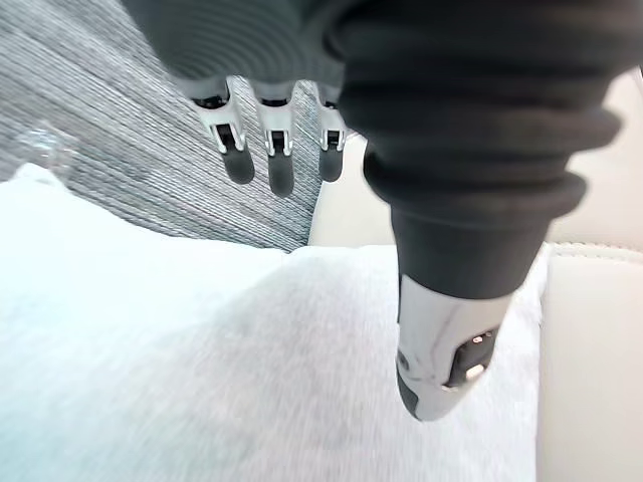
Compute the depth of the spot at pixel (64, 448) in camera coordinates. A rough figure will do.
0.08 meters
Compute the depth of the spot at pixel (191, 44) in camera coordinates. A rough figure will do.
0.07 meters
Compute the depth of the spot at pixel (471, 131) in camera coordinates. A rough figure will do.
0.05 meters
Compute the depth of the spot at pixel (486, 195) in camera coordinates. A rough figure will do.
0.05 meters
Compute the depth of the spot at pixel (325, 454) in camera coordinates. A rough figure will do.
0.10 meters
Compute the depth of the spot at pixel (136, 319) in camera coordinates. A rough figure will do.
0.10 meters
